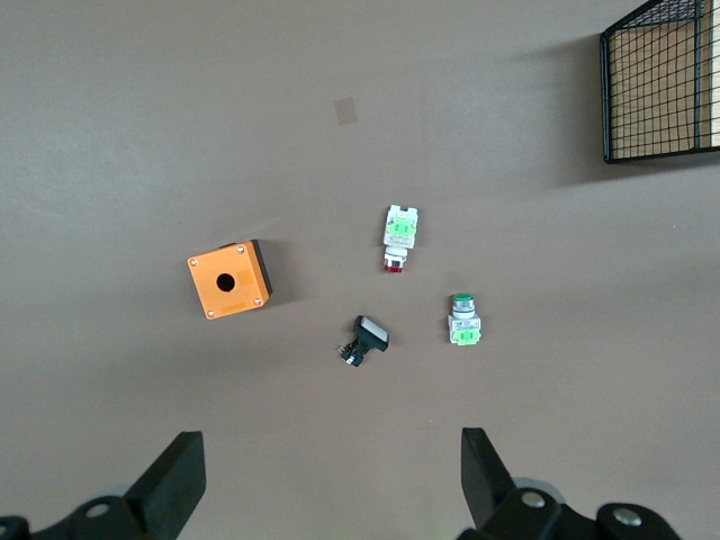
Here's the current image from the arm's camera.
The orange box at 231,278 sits 15.2in from the gripper's fingertips.
